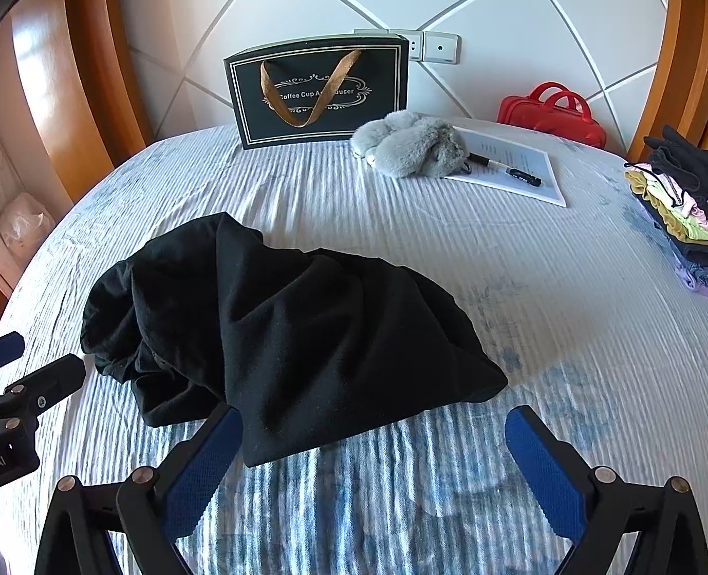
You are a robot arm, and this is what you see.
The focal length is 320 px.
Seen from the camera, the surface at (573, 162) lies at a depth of 461 mm.
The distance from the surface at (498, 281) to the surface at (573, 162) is 406 mm.
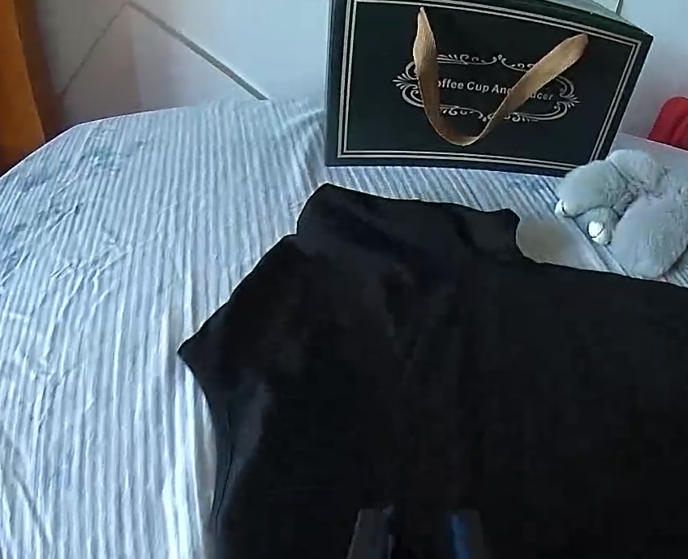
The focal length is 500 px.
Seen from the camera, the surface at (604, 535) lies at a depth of 212 mm.
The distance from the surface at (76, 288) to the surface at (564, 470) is 363 mm.
